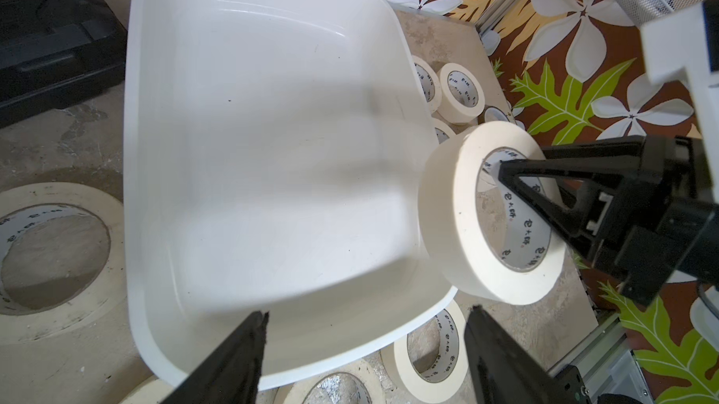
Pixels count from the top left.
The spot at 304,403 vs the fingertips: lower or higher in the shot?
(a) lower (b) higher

a

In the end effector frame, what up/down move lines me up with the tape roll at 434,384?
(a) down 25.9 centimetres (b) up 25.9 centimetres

a

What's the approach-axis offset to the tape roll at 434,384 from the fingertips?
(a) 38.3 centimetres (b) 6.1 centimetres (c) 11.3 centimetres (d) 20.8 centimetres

c

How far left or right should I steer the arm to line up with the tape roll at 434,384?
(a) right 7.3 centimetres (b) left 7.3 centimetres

a

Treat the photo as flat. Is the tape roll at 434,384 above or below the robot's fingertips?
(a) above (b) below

b

